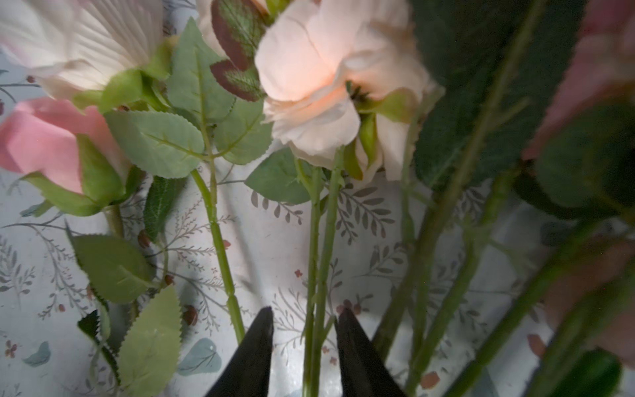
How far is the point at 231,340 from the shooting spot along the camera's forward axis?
131 mm

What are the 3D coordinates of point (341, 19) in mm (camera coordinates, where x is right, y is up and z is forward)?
(11, 51, 69)

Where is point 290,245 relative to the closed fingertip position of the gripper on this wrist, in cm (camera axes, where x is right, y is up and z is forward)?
(-0.8, 2.2, 3.3)

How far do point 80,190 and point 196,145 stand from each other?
0.060 metres

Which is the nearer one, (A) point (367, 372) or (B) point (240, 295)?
(A) point (367, 372)

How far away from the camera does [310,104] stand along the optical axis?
0.084 metres

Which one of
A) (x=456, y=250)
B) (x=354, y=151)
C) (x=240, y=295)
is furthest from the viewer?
(x=240, y=295)

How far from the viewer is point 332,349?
0.120 meters

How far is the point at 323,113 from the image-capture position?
0.262 ft

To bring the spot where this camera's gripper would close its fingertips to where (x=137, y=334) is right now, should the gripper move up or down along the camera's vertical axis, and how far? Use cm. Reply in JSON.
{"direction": "down", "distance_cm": 2.0}

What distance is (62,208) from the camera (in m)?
0.116

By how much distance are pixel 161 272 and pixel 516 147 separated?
0.599ft

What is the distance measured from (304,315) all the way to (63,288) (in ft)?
0.574

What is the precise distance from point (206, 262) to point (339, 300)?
0.270 feet

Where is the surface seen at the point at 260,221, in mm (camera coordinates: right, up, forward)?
(-27, -16, 131)

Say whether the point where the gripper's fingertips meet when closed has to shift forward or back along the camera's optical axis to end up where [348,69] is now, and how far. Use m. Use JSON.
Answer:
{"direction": "back", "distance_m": 0.022}

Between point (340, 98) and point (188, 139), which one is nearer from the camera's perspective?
point (340, 98)

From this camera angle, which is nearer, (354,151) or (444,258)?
(354,151)

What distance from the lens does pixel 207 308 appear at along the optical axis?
13.5 cm

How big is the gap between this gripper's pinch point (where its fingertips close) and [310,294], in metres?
0.028

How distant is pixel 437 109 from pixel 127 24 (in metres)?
0.160

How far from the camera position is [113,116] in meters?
0.116

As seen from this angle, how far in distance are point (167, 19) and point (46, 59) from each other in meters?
0.077

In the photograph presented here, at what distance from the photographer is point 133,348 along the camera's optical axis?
0.391ft

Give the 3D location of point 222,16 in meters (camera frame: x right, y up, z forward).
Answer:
(-0.035, 0.070, 0.094)

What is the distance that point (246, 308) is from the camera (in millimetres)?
130

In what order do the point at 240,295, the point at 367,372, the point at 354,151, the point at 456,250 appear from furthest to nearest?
the point at 240,295
the point at 456,250
the point at 354,151
the point at 367,372
